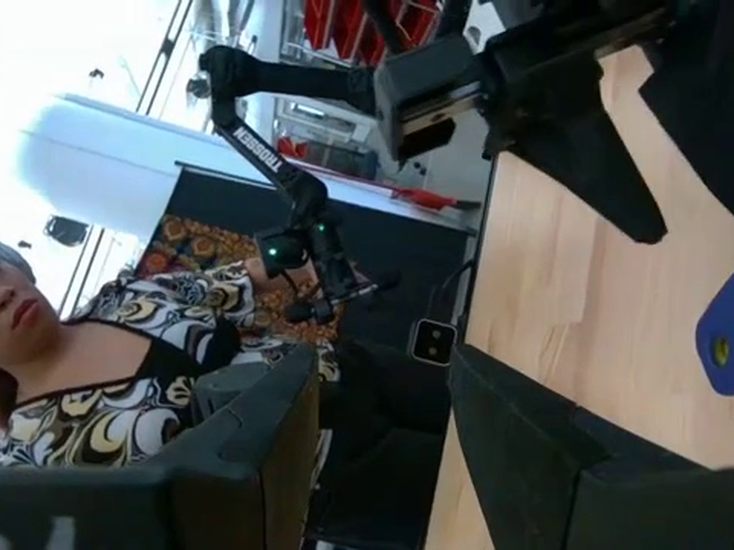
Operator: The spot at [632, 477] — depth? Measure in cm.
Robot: about 5.6 centimeters
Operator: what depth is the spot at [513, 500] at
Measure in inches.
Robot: about 3.0 inches
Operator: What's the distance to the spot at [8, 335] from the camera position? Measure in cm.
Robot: about 59.3 centimeters
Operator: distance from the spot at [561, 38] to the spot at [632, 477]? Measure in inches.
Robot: about 6.6 inches
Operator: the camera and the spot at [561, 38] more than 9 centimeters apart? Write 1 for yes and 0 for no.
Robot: 1
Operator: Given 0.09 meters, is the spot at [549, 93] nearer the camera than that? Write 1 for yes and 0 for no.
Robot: 0
